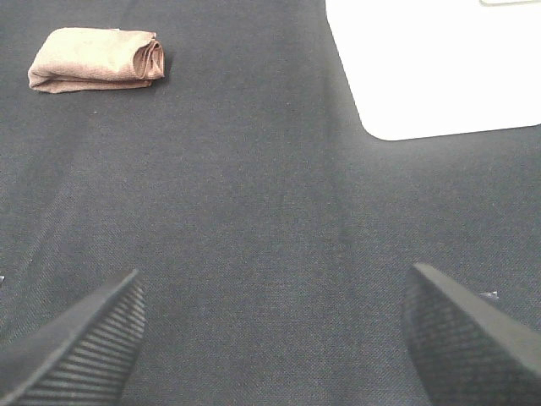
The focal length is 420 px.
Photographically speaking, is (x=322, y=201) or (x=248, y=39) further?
(x=248, y=39)

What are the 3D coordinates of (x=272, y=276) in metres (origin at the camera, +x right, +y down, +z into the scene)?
(0.002, 0.078, 0.378)

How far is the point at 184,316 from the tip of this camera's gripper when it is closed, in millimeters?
262

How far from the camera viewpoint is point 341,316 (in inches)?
13.84

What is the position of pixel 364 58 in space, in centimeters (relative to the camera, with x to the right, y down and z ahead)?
(11.4, -15.7, 51.5)

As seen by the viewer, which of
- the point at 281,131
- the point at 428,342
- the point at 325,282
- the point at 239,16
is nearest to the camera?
the point at 428,342

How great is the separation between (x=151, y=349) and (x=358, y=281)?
182 mm

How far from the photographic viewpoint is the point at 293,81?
54.1 centimetres

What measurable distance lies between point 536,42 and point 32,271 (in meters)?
0.50

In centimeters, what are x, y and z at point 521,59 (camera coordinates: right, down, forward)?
(24.0, -12.3, 40.8)

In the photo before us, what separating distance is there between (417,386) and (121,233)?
0.953 feet

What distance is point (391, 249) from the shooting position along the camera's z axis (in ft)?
1.27

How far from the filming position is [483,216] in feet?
1.32

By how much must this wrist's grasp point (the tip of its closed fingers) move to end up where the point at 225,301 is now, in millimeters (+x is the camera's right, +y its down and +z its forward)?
(-39, 66, 245)

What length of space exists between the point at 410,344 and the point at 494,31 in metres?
0.35

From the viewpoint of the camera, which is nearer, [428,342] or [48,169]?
[428,342]

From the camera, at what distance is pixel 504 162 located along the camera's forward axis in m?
0.44

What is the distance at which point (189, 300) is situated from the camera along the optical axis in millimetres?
368

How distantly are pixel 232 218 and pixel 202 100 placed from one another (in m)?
0.18

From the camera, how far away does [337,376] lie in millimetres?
324

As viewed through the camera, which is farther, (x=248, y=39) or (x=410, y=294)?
(x=248, y=39)

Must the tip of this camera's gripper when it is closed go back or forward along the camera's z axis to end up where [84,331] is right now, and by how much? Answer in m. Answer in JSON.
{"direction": "back", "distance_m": 0.035}

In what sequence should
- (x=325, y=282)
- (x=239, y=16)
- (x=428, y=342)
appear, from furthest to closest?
1. (x=239, y=16)
2. (x=325, y=282)
3. (x=428, y=342)

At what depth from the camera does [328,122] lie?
0.49 meters

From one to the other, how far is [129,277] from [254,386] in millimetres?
250

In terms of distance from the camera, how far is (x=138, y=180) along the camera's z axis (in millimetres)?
454

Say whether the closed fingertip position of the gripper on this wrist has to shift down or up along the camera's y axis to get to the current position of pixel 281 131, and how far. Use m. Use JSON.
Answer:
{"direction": "up", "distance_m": 0.097}
